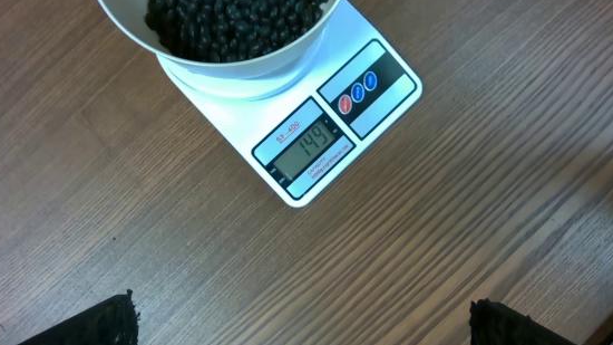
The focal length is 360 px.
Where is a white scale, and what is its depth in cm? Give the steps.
Pixel: (301, 118)
Opposite edges: (225, 138), (359, 13)
Apparent size = sqrt((359 - 225)**2 + (138 - 13)**2) = 183 px
Actual size ~ 15.1 cm
Distance = focal length * actual size / apparent size = 360 * 15.1 / 183 = 29.7 cm
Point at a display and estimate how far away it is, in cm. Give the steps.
Pixel: (315, 139)
Opposite edges: (281, 172), (327, 128)
Apparent size = sqrt((327 - 281)**2 + (172 - 128)**2) = 64 px
Actual size ~ 5.2 cm
Distance = focal length * actual size / apparent size = 360 * 5.2 / 64 = 29.2 cm
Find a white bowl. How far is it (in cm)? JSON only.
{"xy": [127, 7], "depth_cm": 24.0}
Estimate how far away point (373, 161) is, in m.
0.313
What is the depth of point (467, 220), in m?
0.312
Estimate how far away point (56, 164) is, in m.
0.307
